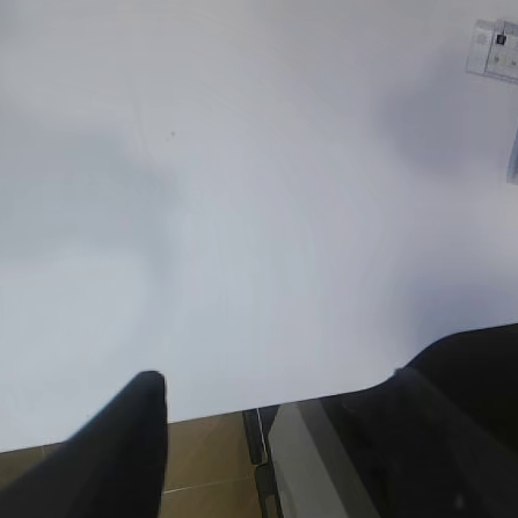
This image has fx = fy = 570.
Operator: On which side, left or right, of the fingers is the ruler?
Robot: right
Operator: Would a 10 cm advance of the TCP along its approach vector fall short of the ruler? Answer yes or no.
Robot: yes
